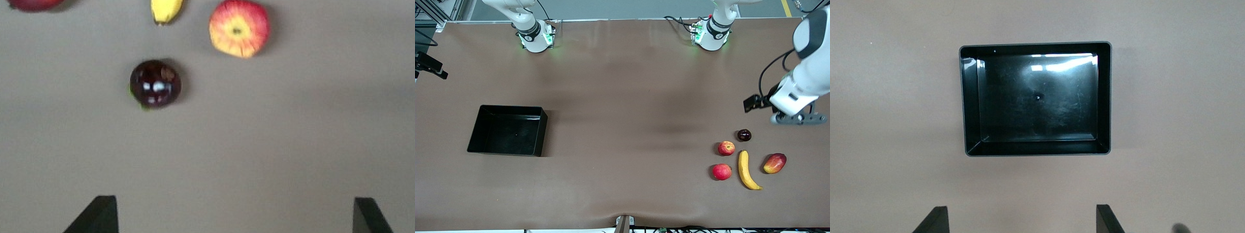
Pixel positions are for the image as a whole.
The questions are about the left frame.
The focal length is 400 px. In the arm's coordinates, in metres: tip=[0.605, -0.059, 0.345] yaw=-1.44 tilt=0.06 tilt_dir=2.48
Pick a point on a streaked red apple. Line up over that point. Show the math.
Streaked red apple: at (239, 28)
Where the gripper would land: (264, 80)
Error right in the image ≈ -0.023 m
Error up in the image ≈ 0.069 m
Image right, in the arm's axes = (cos(yaw), sin(yaw)) = (cos(-1.44), sin(-1.44)) = (0.130, -0.991)
Image up, in the arm's axes = (-sin(yaw), cos(yaw)) = (0.991, 0.130)
Move = error right × image right + error up × image up = -0.023 × (0.130, -0.991) + 0.069 × (0.991, 0.130) = (0.065, 0.032) m
New position = tip + move = (0.605, -0.059) + (0.065, 0.032) = (0.670, -0.027) m
Length of the move = √(0.065² + 0.032²) = 0.072 m
Lined up to begin with (within 0.02 m)? 0.072 ≥ 0.02, so no
